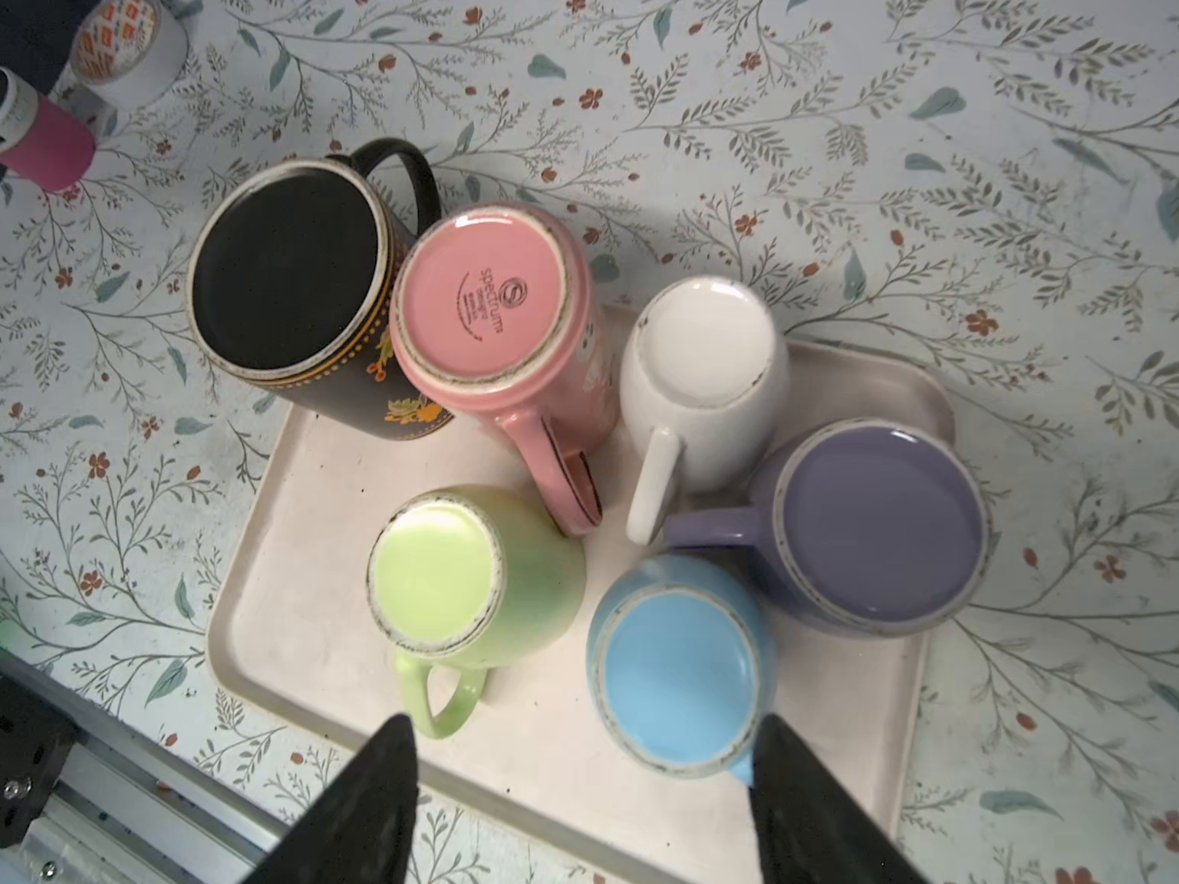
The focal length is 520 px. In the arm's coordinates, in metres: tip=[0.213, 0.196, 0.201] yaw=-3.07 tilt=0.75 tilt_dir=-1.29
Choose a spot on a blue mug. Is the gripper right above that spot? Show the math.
Blue mug: pixel (681, 649)
Going straight down, the gripper lands at: (629, 674)
Offset right in the image ≈ 0.018 m
Offset up in the image ≈ 0.008 m
Image right, in the arm's axes = (cos(yaw), sin(yaw)) = (cos(-3.07), sin(-3.07)) = (-0.997, -0.072)
Image up, in the arm's axes = (-sin(yaw), cos(yaw)) = (0.072, -0.997)
Move = offset right × image right + offset up × image up = 0.018 × (-0.997, -0.072) + 0.008 × (0.072, -0.997) = (-0.017, -0.009) m
Target = tip + move = (0.213, 0.196) + (-0.017, -0.009) = (0.196, 0.187) m
Length of the move = √((-0.017)² + (-0.009)²) = 0.019 m
Lined up (within 0.02 m)? 0.019 < 0.02, so yes
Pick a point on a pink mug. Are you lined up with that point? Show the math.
Pink mug: pixel (497, 311)
Going straight down, the gripper lands at: (629, 674)
Offset right in the image ≈ -0.048 m
Offset up in the image ≈ 0.128 m
Image right, in the arm's axes = (cos(yaw), sin(yaw)) = (cos(-3.07), sin(-3.07)) = (-0.997, -0.072)
Image up, in the arm's axes = (-sin(yaw), cos(yaw)) = (0.072, -0.997)
Move = offset right × image right + offset up × image up = -0.048 × (-0.997, -0.072) + 0.128 × (0.072, -0.997) = (0.057, -0.124) m
Target = tip + move = (0.213, 0.196) + (0.057, -0.124) = (0.270, 0.072) m
Length of the move = √(0.057² + (-0.124)²) = 0.136 m
Lined up (within 0.02 m)? 0.136 ≥ 0.02, so no
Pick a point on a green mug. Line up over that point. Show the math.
Green mug: pixel (476, 573)
Going straight down, the gripper lands at: (629, 674)
Offset right in the image ≈ -0.057 m
Offset up in the image ≈ 0.032 m
Image right, in the arm's axes = (cos(yaw), sin(yaw)) = (cos(-3.07), sin(-3.07)) = (-0.997, -0.072)
Image up, in the arm's axes = (-sin(yaw), cos(yaw)) = (0.072, -0.997)
Move = offset right × image right + offset up × image up = -0.057 × (-0.997, -0.072) + 0.032 × (0.072, -0.997) = (0.059, -0.028) m
Target = tip + move = (0.213, 0.196) + (0.059, -0.028) = (0.272, 0.168) m
Length of the move = √(0.059² + (-0.028)²) = 0.065 m
Already lined up (within 0.02 m)? 0.065 ≥ 0.02, so no
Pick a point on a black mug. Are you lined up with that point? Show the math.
Black mug: pixel (302, 241)
Going straight down, the gripper lands at: (629, 674)
Offset right in the image ≈ -0.142 m
Offset up in the image ≈ 0.171 m
Image right, in the arm's axes = (cos(yaw), sin(yaw)) = (cos(-3.07), sin(-3.07)) = (-0.997, -0.072)
Image up, in the arm's axes = (-sin(yaw), cos(yaw)) = (0.072, -0.997)
Move = offset right × image right + offset up × image up = -0.142 × (-0.997, -0.072) + 0.171 × (0.072, -0.997) = (0.154, -0.160) m
Target = tip + move = (0.213, 0.196) + (0.154, -0.160) = (0.367, 0.036) m
Length of the move = √(0.154² + (-0.160)²) = 0.222 m
Lined up (within 0.02 m)? 0.222 ≥ 0.02, so no
